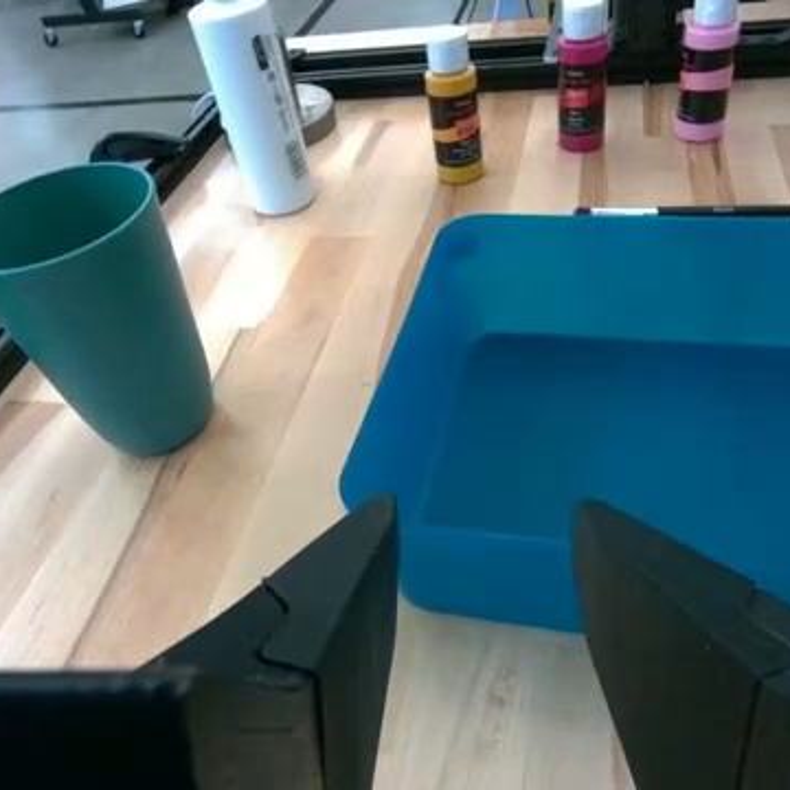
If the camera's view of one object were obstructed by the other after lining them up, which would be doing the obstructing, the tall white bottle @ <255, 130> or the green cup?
the green cup
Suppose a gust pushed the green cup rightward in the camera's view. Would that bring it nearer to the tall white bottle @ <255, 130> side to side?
yes
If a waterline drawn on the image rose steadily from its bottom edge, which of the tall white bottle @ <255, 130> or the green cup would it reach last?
the tall white bottle
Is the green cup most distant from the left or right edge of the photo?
right
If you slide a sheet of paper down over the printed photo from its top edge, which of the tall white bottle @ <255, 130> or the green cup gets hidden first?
the tall white bottle
